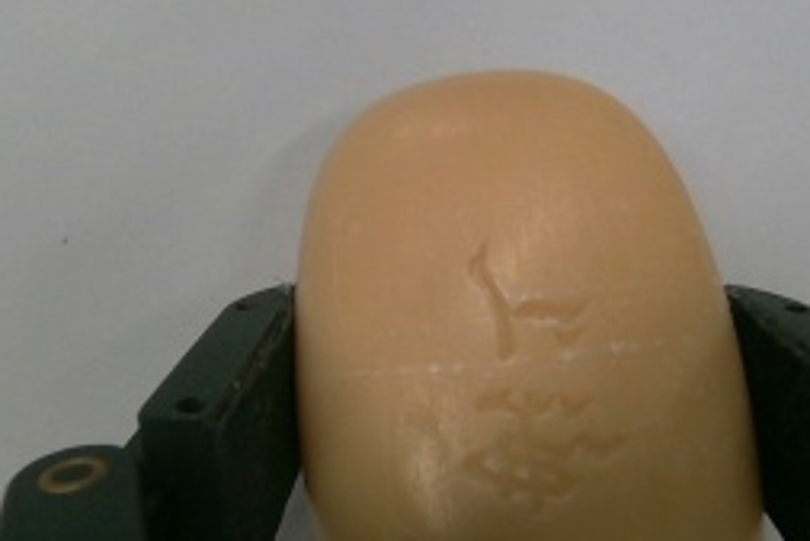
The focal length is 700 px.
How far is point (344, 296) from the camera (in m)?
0.081
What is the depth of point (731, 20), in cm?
12.9
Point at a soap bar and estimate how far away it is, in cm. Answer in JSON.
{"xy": [526, 414], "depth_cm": 7.3}
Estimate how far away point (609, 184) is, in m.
0.082
